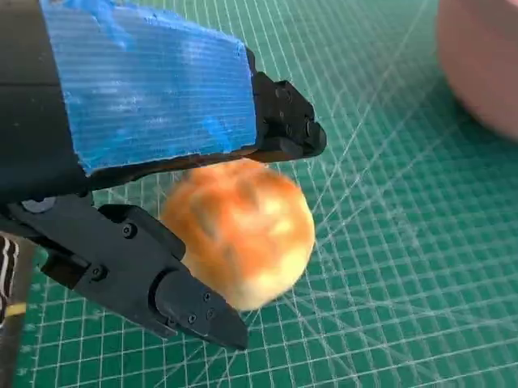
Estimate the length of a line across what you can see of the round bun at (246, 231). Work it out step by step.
True size ≈ 6.1 cm
Edges: (182, 179), (301, 275)
Size in pixels = √((301 − 182)² + (275 − 179)²) = 153 px
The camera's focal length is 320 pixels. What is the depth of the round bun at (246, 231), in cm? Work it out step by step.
Distance = focal length × true size ÷ size in pixels = 320 × 6.1 ÷ 153 = 12.8 cm
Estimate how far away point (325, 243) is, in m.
0.177
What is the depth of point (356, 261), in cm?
17.2
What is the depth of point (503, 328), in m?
0.156
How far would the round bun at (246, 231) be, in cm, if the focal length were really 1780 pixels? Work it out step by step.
Distance = focal length × true size ÷ size in pixels = 1780 × 6.1 ÷ 153 = 71.0 cm
